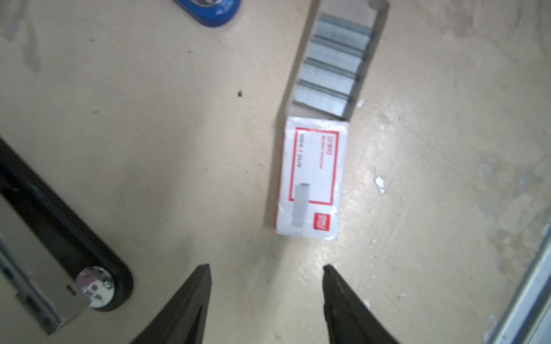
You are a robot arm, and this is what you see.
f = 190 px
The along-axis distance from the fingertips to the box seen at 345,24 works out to 3.4 in.
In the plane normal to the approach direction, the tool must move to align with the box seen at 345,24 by 2.1 in to the right and 4.3 in up.
